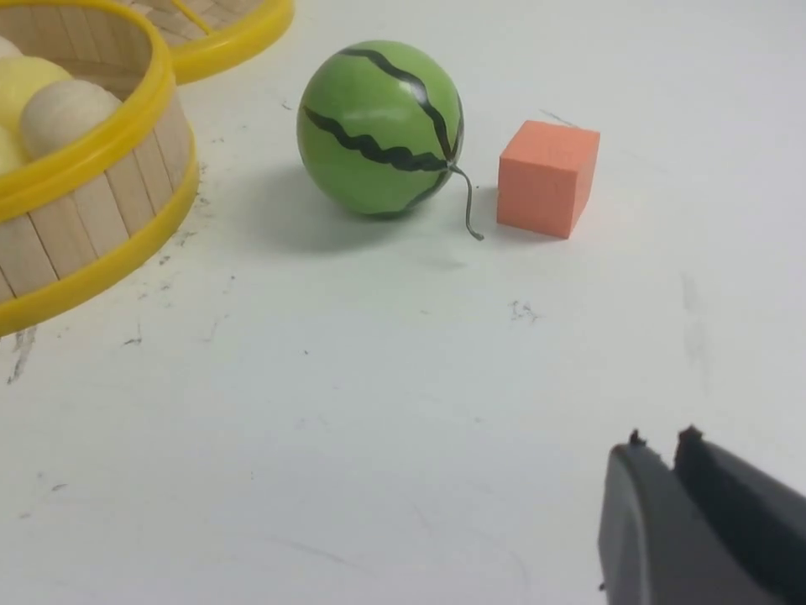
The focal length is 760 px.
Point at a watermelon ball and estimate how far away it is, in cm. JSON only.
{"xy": [380, 116], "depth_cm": 31.8}
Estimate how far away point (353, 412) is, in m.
0.29
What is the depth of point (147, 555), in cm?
25.4
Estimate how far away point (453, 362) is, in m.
0.30
